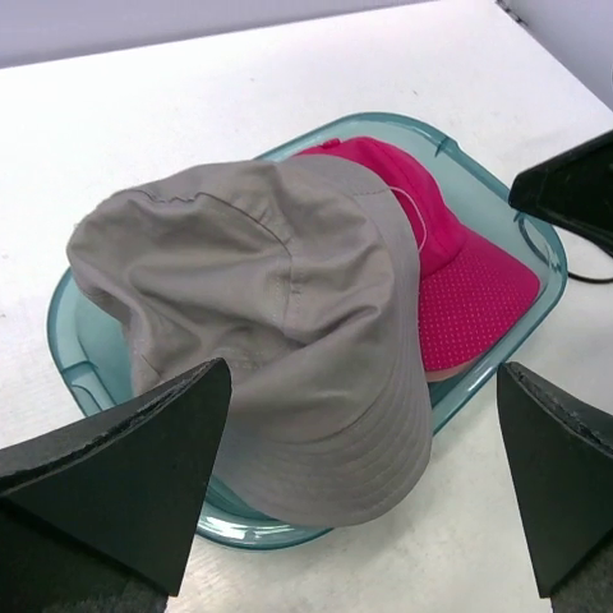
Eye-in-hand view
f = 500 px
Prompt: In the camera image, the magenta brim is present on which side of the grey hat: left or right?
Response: Right

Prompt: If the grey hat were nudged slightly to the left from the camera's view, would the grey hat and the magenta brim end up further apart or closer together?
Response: Further apart

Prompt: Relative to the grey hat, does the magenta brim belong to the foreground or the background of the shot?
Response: The background

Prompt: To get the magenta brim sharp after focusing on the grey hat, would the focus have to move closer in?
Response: No

